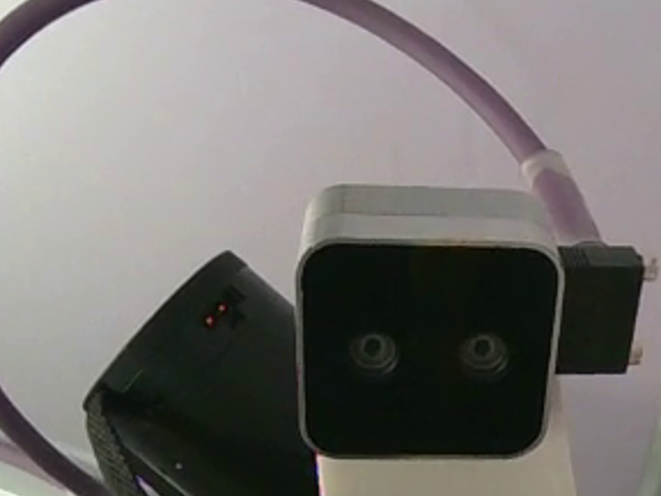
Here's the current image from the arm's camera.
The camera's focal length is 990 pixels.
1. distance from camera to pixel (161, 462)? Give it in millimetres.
about 233 mm
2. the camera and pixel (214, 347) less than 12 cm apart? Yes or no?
no
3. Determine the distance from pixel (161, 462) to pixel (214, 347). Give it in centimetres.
about 3.0 cm
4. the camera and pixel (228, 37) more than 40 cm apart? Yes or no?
yes
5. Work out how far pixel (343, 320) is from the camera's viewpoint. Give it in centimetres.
about 15.8 cm
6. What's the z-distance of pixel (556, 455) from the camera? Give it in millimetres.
about 170 mm
